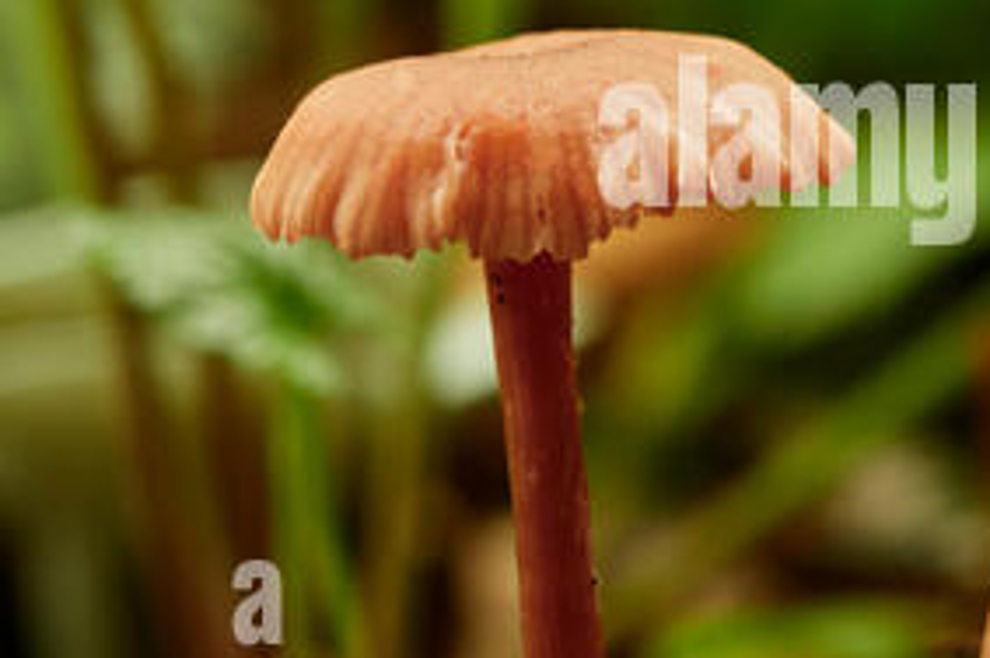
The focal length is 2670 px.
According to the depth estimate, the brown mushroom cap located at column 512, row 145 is 12.7 centimeters from the camera.
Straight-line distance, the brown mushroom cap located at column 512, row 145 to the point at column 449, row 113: 0.4 centimeters.
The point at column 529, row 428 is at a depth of 13.8 centimeters.
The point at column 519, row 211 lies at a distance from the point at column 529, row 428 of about 1.7 centimeters.
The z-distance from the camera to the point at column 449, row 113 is 12.9 centimeters.
